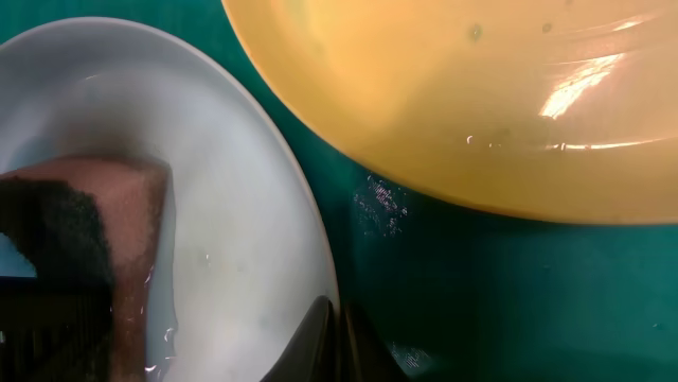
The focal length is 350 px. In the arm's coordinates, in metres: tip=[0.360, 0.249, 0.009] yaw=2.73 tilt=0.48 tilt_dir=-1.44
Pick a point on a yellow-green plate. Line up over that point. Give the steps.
Yellow-green plate: pixel (477, 96)
Spot straight below the gripper: (346, 300)
Gap right in the image ≈ 0.037 m
Gap up in the image ≈ 0.060 m
Image right, in the arm's axes = (cos(yaw), sin(yaw)) = (cos(2.73), sin(2.73)) = (-0.916, 0.400)
Image up, in the arm's axes = (-sin(yaw), cos(yaw)) = (-0.400, -0.916)
Move = gap right × image right + gap up × image up = 0.037 × (-0.916, 0.400) + 0.060 × (-0.400, -0.916) = (-0.058, -0.040) m
Goal = tip + move = (0.360, 0.249) + (-0.058, -0.040) = (0.302, 0.209) m
Distance to move = √((-0.058)² + (-0.040)²) = 0.070 m
Lined up before the move (within 0.02 m)? 0.070 ≥ 0.02, so no
